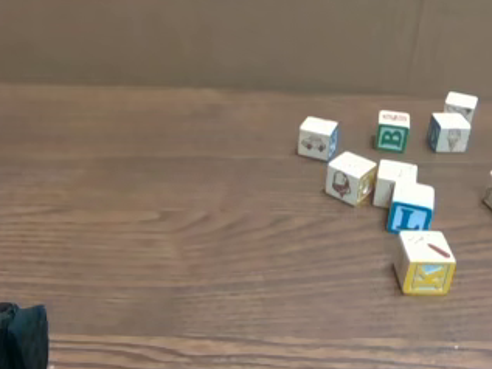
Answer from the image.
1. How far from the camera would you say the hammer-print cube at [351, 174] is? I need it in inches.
16.0 inches
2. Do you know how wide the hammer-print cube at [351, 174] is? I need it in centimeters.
3.8 centimeters
